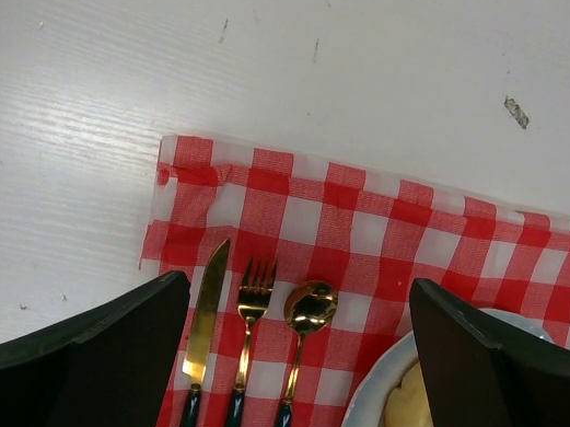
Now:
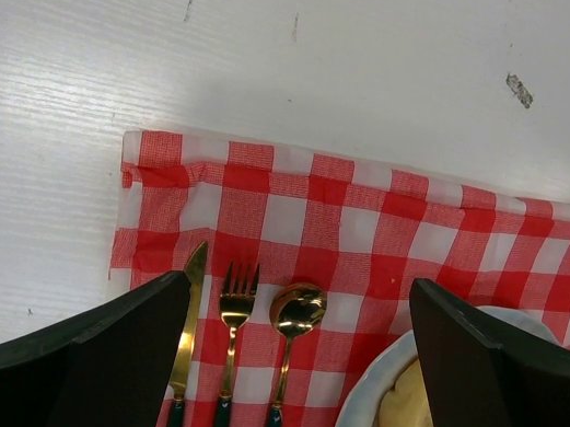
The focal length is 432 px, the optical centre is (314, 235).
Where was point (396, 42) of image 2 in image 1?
[405, 66]
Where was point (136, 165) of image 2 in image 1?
[171, 165]
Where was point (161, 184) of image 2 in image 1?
[193, 181]
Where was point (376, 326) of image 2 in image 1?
[384, 327]
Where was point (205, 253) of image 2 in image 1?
[227, 249]
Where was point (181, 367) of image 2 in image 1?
[198, 358]
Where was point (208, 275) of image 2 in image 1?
[229, 270]
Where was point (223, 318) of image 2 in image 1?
[241, 312]
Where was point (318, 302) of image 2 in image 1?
[331, 298]
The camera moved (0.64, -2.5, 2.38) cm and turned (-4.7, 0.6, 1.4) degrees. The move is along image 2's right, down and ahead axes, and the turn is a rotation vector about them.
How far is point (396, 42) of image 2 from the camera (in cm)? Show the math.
Match in image 1: (405, 66)
Lens distortion: small
Without the rotation = (405, 66) rotated by (4.7, -0.6, -1.4) degrees = (399, 22)
Disparity in y = 22 − 42 = -20 px
Pixels from centre = 22 − 235 = -213 px
Depth = (focal length × move down − pixels from centre × move ahead) ÷ disparity = (432 × (-2.5) − (-213) × 2.38) ÷ (-20) = (-1080 − (-506.94)) ÷ (-20) = -573.06 ÷ (-20) = 28.7 cm
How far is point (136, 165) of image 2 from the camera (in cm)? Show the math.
Match in image 1: (171, 165)
Lens distortion: small
Without the rotation = (171, 165) rotated by (4.7, -0.6, -1.4) degrees = (161, 131)
Disparity in y = 131 − 165 = -34 px
Pixels from centre = 131 − 235 = -104 px
Depth = (focal length × move down − pixels from centre × move ahead) ÷ disparity = (432 × (-2.5) − (-104) × 2.38) ÷ (-34) = (-1080 − (-247.52)) ÷ (-34) = -832.48 ÷ (-34) = 24.5 cm
